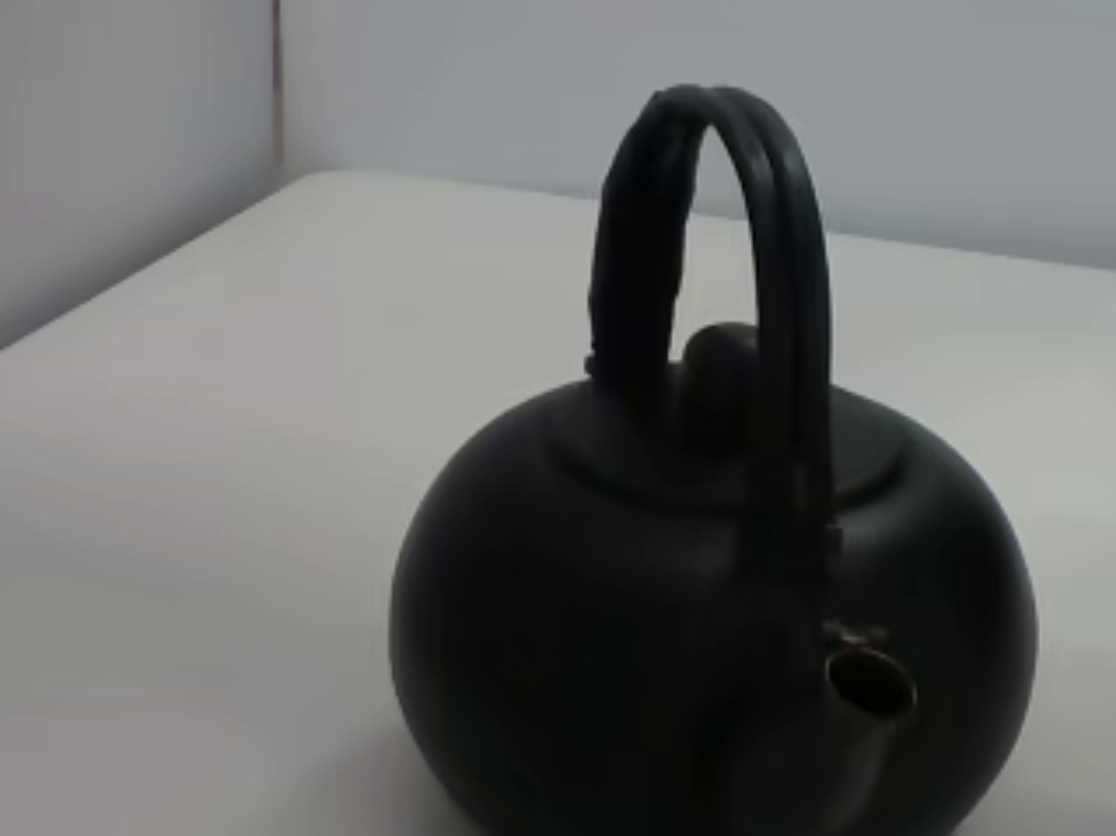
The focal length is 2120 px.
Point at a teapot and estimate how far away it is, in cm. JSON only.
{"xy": [715, 613], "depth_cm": 39.3}
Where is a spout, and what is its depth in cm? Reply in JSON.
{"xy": [806, 767], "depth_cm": 37.5}
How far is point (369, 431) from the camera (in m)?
0.65
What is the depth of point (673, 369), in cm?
44.9
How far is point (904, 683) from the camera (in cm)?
34.6
